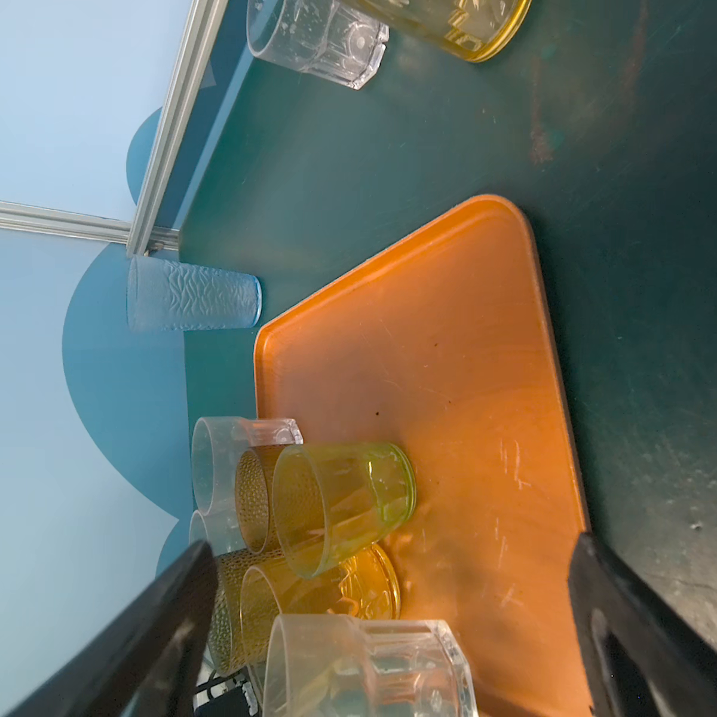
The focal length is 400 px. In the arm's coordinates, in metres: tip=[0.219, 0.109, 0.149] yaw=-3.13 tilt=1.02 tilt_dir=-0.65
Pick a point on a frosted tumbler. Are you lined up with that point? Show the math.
Frosted tumbler: pixel (182, 297)
Going straight down, the gripper lands at: (623, 464)
Error right in the image ≈ -0.414 m
Error up in the image ≈ 0.114 m
Image right, in the arm's axes = (cos(yaw), sin(yaw)) = (cos(-3.13), sin(-3.13)) = (-1.000, -0.012)
Image up, in the arm's axes = (-sin(yaw), cos(yaw)) = (0.012, -1.000)
Move = error right × image right + error up × image up = -0.414 × (-1.000, -0.012) + 0.114 × (0.012, -1.000) = (0.415, -0.109) m
New position = tip + move = (0.219, 0.109) + (0.415, -0.109) = (0.634, 0.000) m
Distance to move = √(0.415² + (-0.109)²) = 0.429 m
Lined up (within 0.02 m)? 0.429 ≥ 0.02, so no
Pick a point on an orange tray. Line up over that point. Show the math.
Orange tray: pixel (413, 357)
Going straight down, the gripper lands at: (623, 464)
Error right in the image ≈ -0.134 m
Error up in the image ≈ 0.048 m
Image right, in the arm's axes = (cos(yaw), sin(yaw)) = (cos(-3.13), sin(-3.13)) = (-1.000, -0.012)
Image up, in the arm's axes = (-sin(yaw), cos(yaw)) = (0.012, -1.000)
Move = error right × image right + error up × image up = -0.134 × (-1.000, -0.012) + 0.048 × (0.012, -1.000) = (0.135, -0.046) m
New position = tip + move = (0.219, 0.109) + (0.135, -0.046) = (0.354, 0.063) m
Distance to move = √(0.135² + (-0.046)²) = 0.143 m
Lined up already (within 0.02 m)? 0.143 ≥ 0.02, so no
